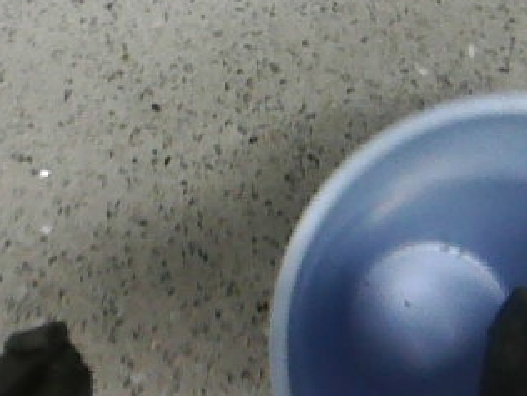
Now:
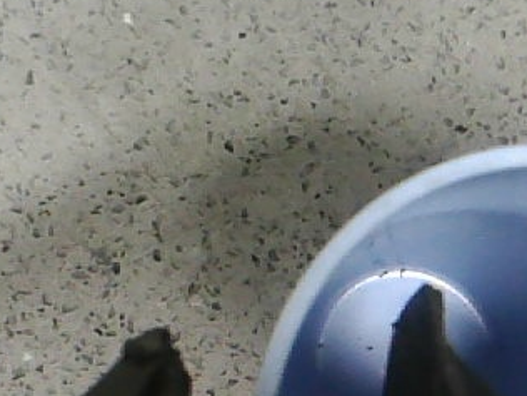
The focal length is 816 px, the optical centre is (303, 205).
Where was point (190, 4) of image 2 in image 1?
out of view
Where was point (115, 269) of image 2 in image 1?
out of view
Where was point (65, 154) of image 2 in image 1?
out of view
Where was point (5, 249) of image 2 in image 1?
out of view
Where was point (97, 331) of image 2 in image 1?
out of view
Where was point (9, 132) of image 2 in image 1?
out of view
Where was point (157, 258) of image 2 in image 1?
out of view
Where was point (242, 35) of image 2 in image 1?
out of view
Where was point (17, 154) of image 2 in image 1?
out of view
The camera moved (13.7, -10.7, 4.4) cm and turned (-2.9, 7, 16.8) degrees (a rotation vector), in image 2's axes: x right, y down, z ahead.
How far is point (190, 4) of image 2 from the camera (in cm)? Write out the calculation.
In image 1: out of view, so can't triangulate
Estimated depth ≈ 21.4 cm
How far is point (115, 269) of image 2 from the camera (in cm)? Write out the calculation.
In image 1: out of view, so can't triangulate
Estimated depth ≈ 20.6 cm
